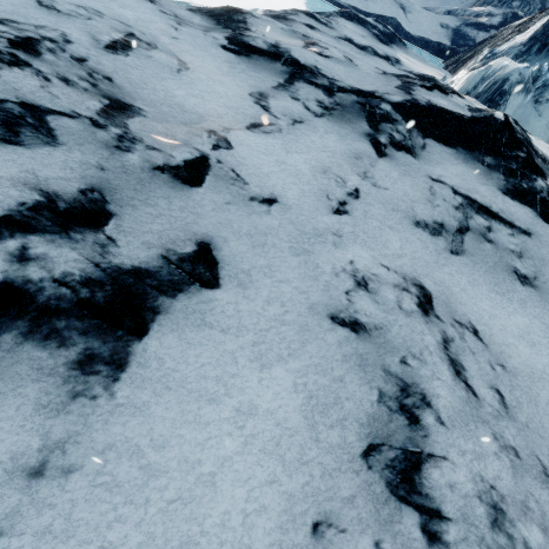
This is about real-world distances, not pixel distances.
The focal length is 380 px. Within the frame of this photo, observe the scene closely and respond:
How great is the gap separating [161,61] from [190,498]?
684 centimetres

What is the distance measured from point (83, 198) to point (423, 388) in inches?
137

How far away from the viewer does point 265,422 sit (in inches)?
109

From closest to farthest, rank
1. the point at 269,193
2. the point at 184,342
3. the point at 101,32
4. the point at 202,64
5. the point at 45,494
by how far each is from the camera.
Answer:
1. the point at 45,494
2. the point at 184,342
3. the point at 269,193
4. the point at 101,32
5. the point at 202,64

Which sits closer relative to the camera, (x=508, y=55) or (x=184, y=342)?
(x=184, y=342)

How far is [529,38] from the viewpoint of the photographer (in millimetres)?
17841

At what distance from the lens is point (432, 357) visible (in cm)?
369

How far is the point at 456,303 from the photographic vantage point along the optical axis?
4.85 metres

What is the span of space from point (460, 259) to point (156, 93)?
5.18 meters

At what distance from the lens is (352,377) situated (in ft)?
10.8

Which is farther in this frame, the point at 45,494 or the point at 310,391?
the point at 310,391

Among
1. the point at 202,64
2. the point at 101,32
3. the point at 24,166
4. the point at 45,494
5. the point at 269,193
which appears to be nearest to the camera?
the point at 45,494

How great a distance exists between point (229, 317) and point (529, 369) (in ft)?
12.1

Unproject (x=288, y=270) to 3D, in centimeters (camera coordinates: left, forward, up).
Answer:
(-15, 402, 3)

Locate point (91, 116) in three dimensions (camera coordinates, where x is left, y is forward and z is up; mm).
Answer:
(1955, 4134, 1681)

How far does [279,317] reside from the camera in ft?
11.6

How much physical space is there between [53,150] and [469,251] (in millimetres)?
5739

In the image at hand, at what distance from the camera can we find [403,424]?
3.04 meters

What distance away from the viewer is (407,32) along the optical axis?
2988 centimetres

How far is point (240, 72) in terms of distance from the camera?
26.1ft

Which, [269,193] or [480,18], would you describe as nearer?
[269,193]

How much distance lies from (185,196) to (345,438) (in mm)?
2864

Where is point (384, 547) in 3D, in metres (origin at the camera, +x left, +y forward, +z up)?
(-0.70, 2.32, -1.74)
